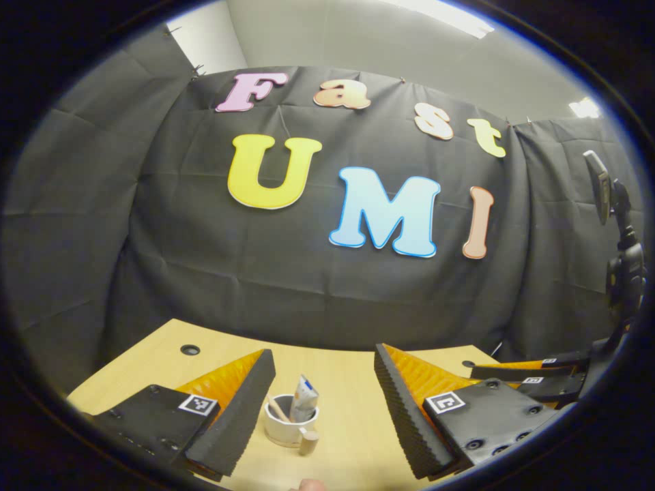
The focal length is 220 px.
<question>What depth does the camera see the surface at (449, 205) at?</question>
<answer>792 millimeters.</answer>
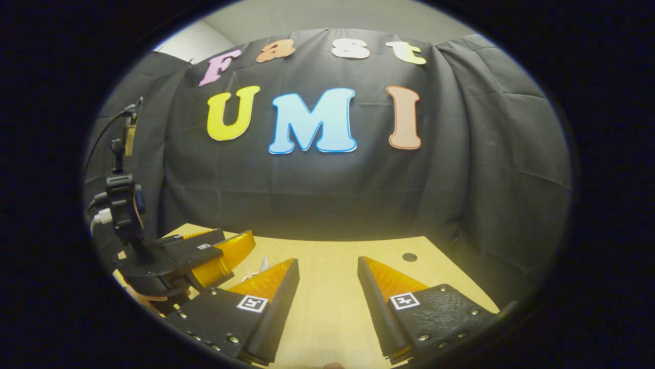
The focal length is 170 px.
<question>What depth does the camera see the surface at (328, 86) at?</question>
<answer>573 millimeters.</answer>
